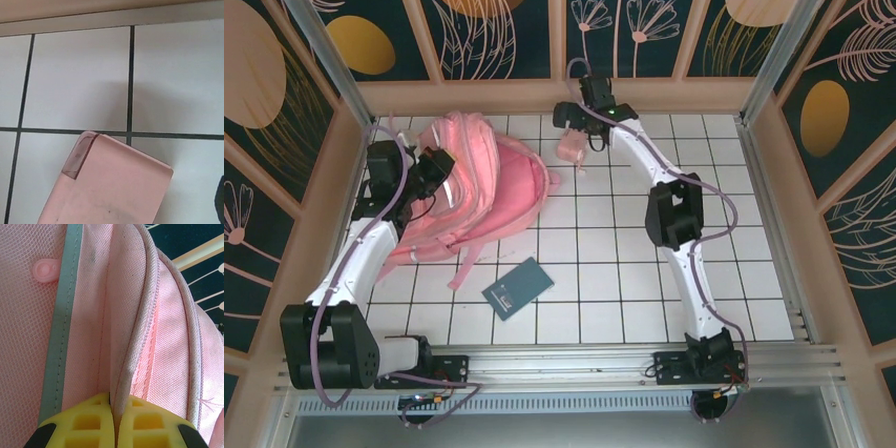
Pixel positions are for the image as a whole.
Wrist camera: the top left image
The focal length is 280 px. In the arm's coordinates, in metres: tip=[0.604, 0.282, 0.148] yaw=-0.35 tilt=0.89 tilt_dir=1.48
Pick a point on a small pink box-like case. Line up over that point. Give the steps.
Small pink box-like case: pixel (108, 201)
Where the gripper would land: (120, 197)
Gap right in the image: about -0.007 m
Gap up in the image: about -0.001 m
Image right, in the arm's axes = (cos(yaw), sin(yaw)) = (cos(-0.35), sin(-0.35)) = (0.939, -0.343)
Image up, in the arm's axes = (-sin(yaw), cos(yaw)) = (0.343, 0.939)
Move = gap right * image right + gap up * image up = -0.007 * (0.939, -0.343) + (-0.001) * (0.343, 0.939) = (-0.007, 0.001) m
Goal = tip + move = (0.604, 0.282) + (-0.007, 0.001) = (0.597, 0.283) m
Distance to move = sqrt((-0.007)^2 + 0.001^2) = 0.007 m
Already lined up (within 0.02 m)? 0.007 < 0.02, so yes
